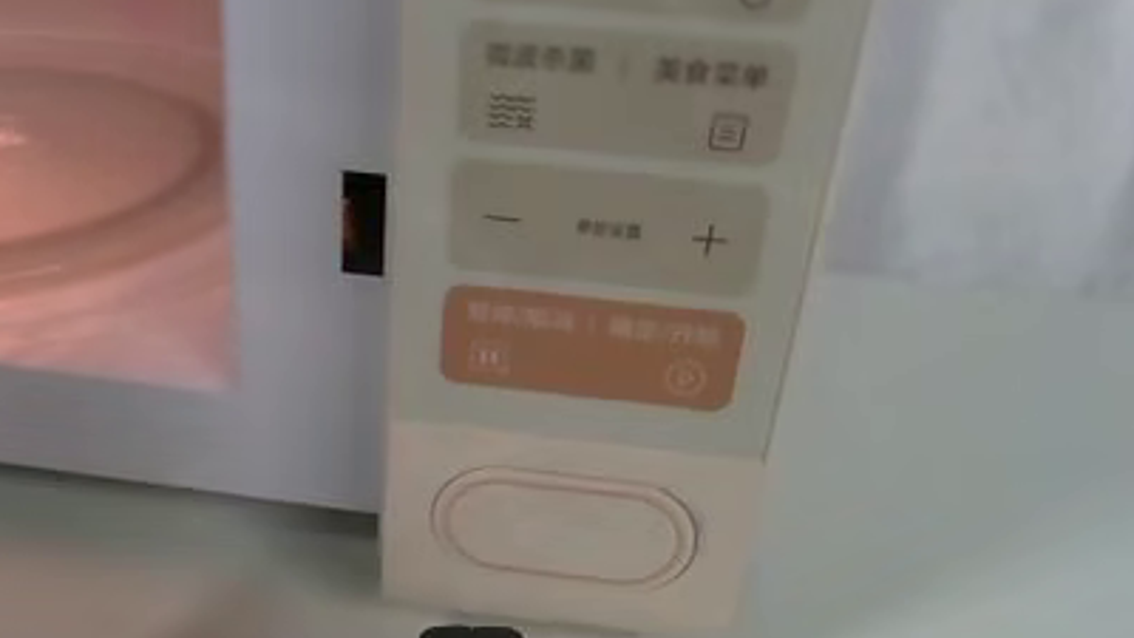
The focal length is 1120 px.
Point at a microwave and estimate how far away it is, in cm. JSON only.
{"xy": [236, 38], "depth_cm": 20.7}
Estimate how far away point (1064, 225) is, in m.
0.517
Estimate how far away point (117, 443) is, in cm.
27.7
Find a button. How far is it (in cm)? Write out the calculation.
Position in the image: (559, 525)
Endpoints: (432, 511), (696, 544)
Size in pixels = √((696 - 432)² + (544 - 511)²) = 266 px
True size ≈ 5.8 cm
Distance from the camera = focal length · true size / size in pixels = 1120 · 5.8 / 266 = 24.4 cm
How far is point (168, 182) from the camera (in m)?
0.364
